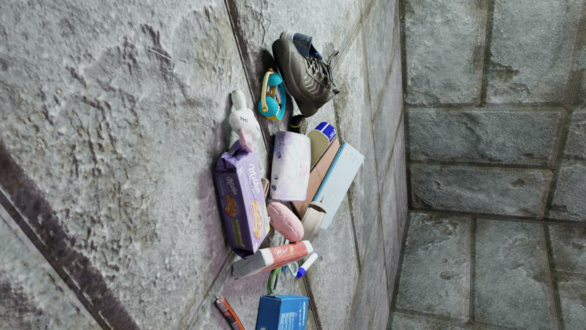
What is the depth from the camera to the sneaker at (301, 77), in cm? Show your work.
Opposite edges: (279, 38), (321, 107)
Real span across the line of sight: about 18.3 cm
Span in pixels = sqrt((321 - 279)^2 + (107 - 38)^2) = 81 px
Focal length: about 420 px
Distance from the camera = focal length * real span / span in pixels = 420 * 18.3 / 81 = 94.9 cm
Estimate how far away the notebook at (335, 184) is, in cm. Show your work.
Opposite edges: (359, 152), (320, 227)
Real span across the line of sight: about 24.5 cm
Span in pixels = sqrt((359 - 320)^2 + (227 - 152)^2) = 85 px
Distance from the camera = focal length * real span / span in pixels = 420 * 24.5 / 85 = 121.1 cm
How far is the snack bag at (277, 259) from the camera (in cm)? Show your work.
Opposite edges: (232, 269), (311, 246)
Real span across the line of sight: about 17.6 cm
Span in pixels = sqrt((311 - 232)^2 + (269 - 246)^2) = 82 px
Distance from the camera = focal length * real span / span in pixels = 420 * 17.6 / 82 = 90.1 cm
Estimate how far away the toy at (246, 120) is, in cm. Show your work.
Opposite edges: (234, 90), (253, 151)
Real span across the line of sight: about 11.8 cm
Span in pixels = sqrt((253 - 234)^2 + (151 - 90)^2) = 64 px
Distance from the camera = focal length * real span / span in pixels = 420 * 11.8 / 64 = 77.4 cm
